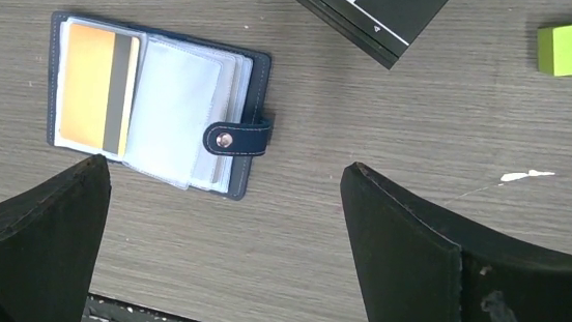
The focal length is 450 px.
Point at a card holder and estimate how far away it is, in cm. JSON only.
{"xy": [220, 94], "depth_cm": 29.3}
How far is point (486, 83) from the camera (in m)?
0.254
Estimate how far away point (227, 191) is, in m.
0.310
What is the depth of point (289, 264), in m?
0.315
